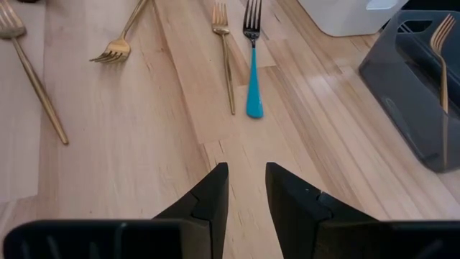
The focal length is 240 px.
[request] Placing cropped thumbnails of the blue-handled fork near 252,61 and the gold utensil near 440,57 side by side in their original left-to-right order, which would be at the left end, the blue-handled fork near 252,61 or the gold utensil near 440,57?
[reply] the blue-handled fork
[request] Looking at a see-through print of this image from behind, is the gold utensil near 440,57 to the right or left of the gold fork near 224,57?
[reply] left
